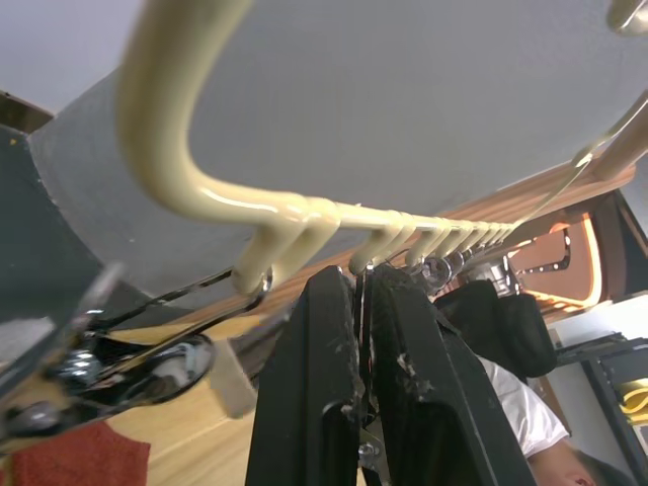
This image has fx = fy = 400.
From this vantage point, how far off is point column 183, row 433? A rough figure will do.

34 cm

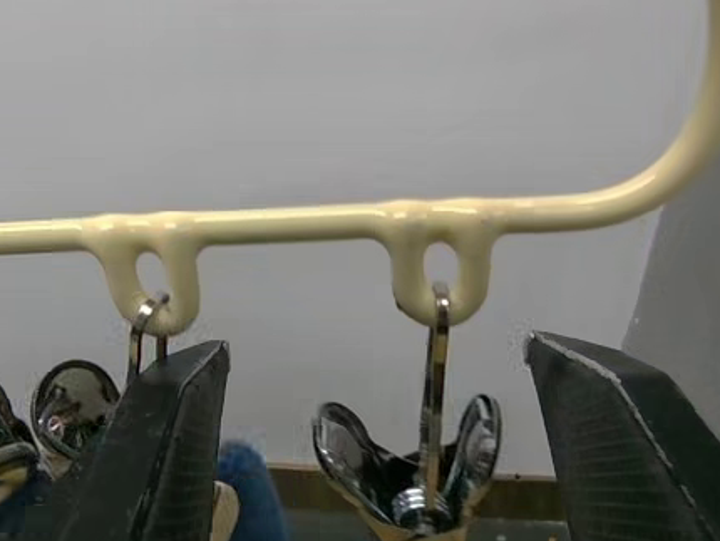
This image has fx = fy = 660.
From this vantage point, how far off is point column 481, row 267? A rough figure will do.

11 cm

